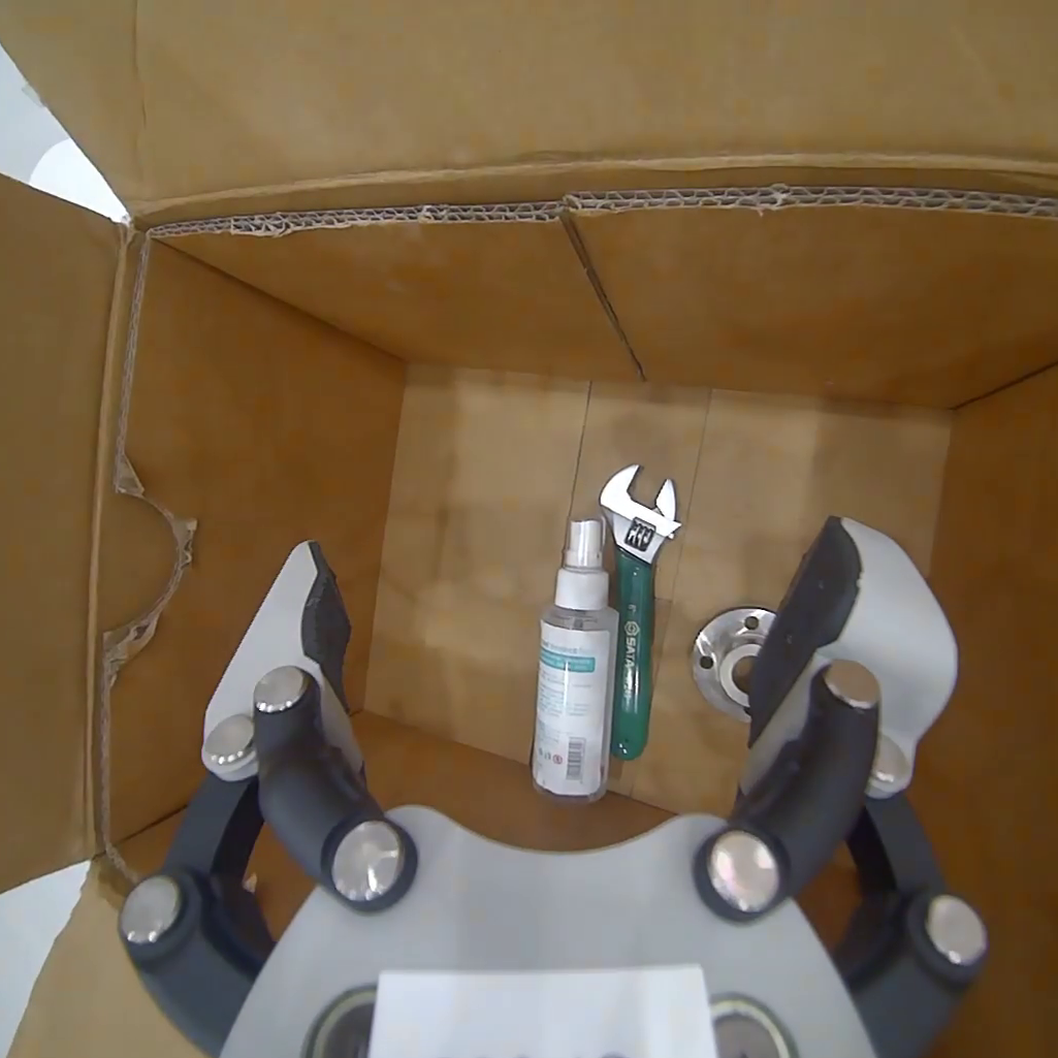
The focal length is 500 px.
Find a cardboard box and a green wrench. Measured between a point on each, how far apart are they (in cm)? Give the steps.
Cardboard box: at (233, 462), depth ≈ 20.2 cm
Green wrench: at (630, 639), depth ≈ 25.1 cm
Offset in the image plane ≈ 18.9 cm
Depth offset = 25.1 − 20.2 = 4.9 cm
Straight-line distance = √(offset in the image plane² + depth offset²) = √(18.9² + 4.9²) = 19.5 cm
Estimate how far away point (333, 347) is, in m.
0.238
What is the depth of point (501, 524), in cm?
28.1
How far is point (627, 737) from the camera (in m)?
0.252
